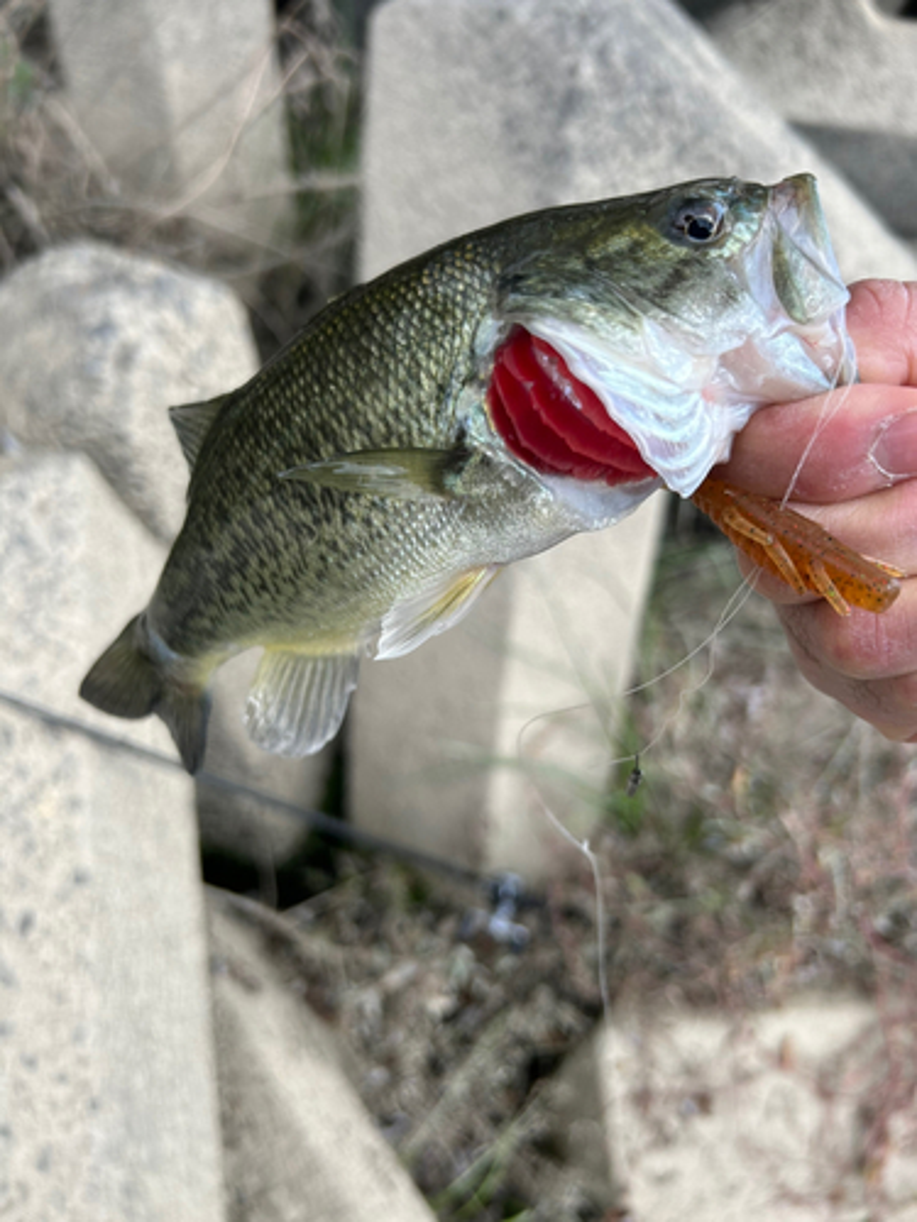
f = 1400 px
**Question:** What distance separates the orange lure from the camera? No need to be exact.
**Answer:** approx. 34 centimeters

**Question:** Is the spot at pixel x=915, y=314 less than 74 centimeters out from the lens?
**Answer:** yes

**Question:** Checking: how far is the spot at pixel x=583, y=431 from my camera right now? No need to be exact.
**Answer:** approx. 34 centimeters

